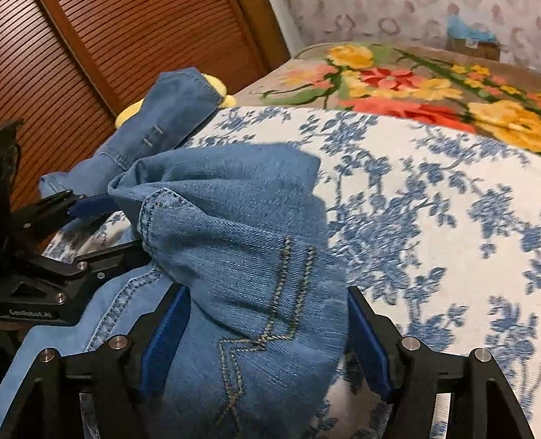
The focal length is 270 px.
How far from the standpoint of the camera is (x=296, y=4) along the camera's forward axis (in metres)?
1.603

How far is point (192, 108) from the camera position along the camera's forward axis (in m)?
0.342

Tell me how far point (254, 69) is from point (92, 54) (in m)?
0.741

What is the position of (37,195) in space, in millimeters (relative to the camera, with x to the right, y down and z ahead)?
(-684, -72, 600)

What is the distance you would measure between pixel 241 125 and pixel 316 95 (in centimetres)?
60.3

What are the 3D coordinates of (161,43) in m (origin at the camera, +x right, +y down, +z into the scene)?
(-0.373, -0.614, 0.769)

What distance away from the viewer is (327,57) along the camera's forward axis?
101.8 cm

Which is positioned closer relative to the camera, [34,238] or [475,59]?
[34,238]

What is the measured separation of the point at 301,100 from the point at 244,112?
1.758ft

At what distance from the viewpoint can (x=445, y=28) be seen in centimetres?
112.1

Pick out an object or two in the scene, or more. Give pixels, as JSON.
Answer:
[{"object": "wooden slatted door", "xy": [50, 56]}, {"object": "pants", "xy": [241, 254]}]

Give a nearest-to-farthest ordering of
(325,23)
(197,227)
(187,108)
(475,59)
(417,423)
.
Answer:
(417,423) < (197,227) < (187,108) < (475,59) < (325,23)

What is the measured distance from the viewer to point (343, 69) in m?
0.922

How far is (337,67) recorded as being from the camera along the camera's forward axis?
3.097 ft

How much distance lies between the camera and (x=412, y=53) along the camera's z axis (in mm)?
916

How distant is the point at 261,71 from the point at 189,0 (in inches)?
19.74

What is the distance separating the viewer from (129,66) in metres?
0.710

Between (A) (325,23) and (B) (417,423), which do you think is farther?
(A) (325,23)
